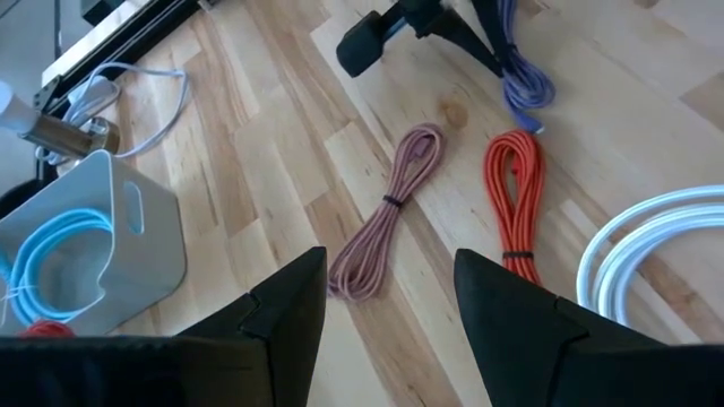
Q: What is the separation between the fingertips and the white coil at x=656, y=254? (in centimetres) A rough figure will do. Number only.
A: 20
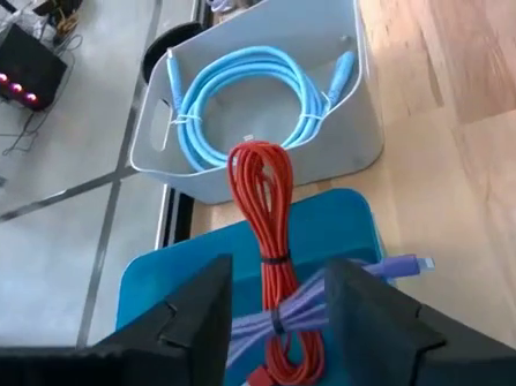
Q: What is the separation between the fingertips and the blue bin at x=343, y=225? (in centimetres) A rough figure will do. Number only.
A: 12
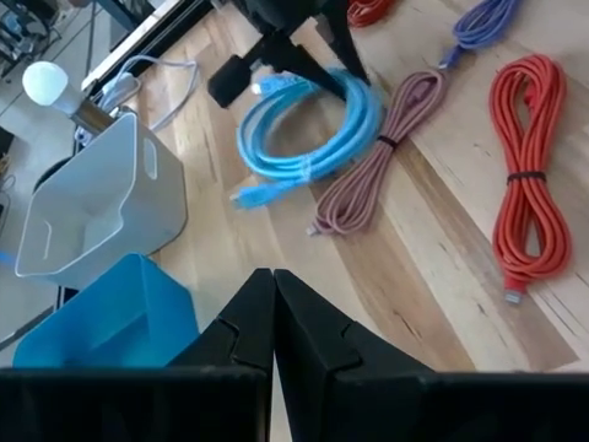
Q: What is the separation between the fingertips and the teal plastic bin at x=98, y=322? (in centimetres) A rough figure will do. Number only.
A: 34
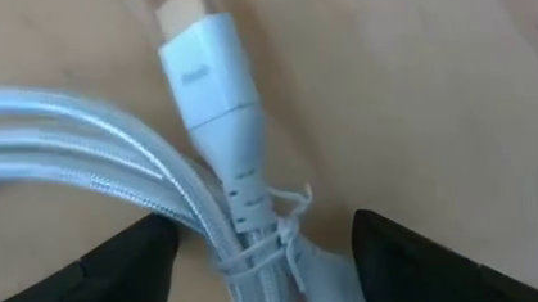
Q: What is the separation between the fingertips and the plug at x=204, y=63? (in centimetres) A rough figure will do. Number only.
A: 5
